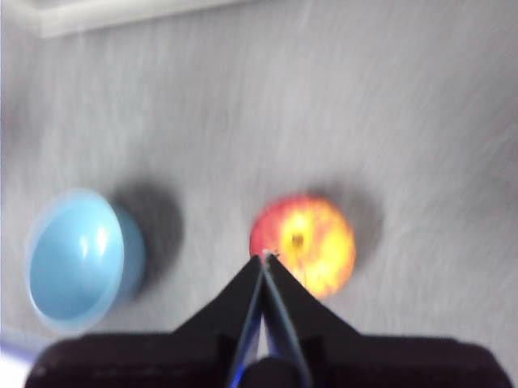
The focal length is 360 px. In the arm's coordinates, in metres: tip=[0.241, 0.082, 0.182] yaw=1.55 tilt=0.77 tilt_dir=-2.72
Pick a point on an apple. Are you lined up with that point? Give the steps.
Apple: pixel (303, 228)
Going straight down, the gripper lands at: (332, 284)
Offset right in the image ≈ -0.017 m
Offset up in the image ≈ 0.036 m
Image right, in the arm's axes = (cos(yaw), sin(yaw)) = (cos(1.55), sin(1.55)) = (0.021, 1.000)
Image up, in the arm's axes = (-sin(yaw), cos(yaw)) = (-1.000, 0.021)
Move = offset right × image right + offset up × image up = -0.017 × (0.021, 1.000) + 0.036 × (-1.000, 0.021) = (-0.036, -0.016) m
New position = tip + move = (0.241, 0.082) + (-0.036, -0.016) = (0.205, 0.066) m
Distance to move = √((-0.036)² + (-0.016)²) = 0.039 m
Lined up (within 0.02 m)? 0.039 ≥ 0.02, so no
